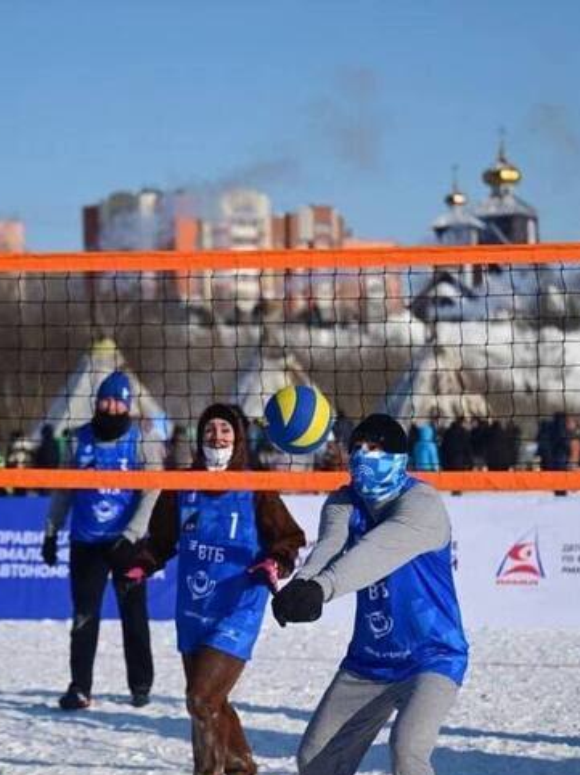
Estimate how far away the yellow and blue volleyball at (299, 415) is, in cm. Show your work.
Edges: (263, 417), (335, 417)
True size ≈ 30.8 cm
Size in the image = 335 − 263 = 72 px
Focal length ≈ 1710 px
Distance = focal length × true size / size in the image = 1710 × 30.8 / 72 = 731.5 cm
